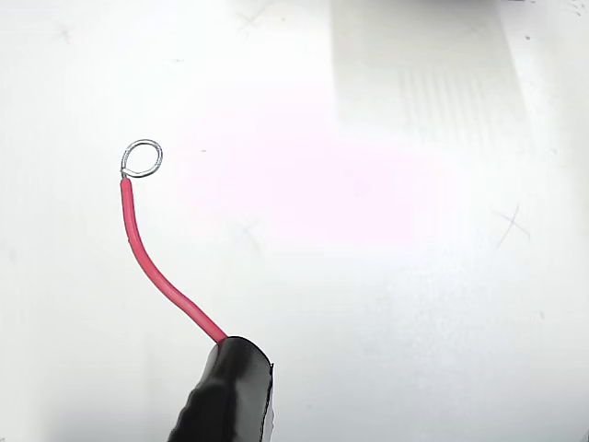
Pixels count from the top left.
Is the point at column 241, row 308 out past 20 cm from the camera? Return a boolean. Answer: true
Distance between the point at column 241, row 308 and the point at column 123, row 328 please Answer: 4.9 cm
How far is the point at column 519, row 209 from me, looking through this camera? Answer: 26.1 cm
